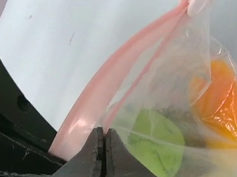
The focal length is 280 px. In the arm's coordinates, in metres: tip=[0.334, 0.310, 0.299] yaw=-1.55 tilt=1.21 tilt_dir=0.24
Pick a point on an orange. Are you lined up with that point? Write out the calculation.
Orange: at (221, 102)
Where the gripper would land if lowered straight down: (209, 159)
Offset right in the picture ≈ 0.031 m
Offset up in the picture ≈ 0.063 m
Picture right, in the arm's axes = (cos(yaw), sin(yaw)) = (cos(-1.55), sin(-1.55)) = (0.021, -1.000)
Picture up, in the arm's axes = (-sin(yaw), cos(yaw)) = (1.000, 0.021)
Move = offset right × picture right + offset up × picture up = 0.031 × (0.021, -1.000) + 0.063 × (1.000, 0.021) = (0.064, -0.030) m
New position = tip + move = (0.334, 0.310) + (0.064, -0.030) = (0.398, 0.280) m
Length of the move = √(0.064² + (-0.030)²) = 0.071 m
Lined up (within 0.02 m)? 0.071 ≥ 0.02, so no
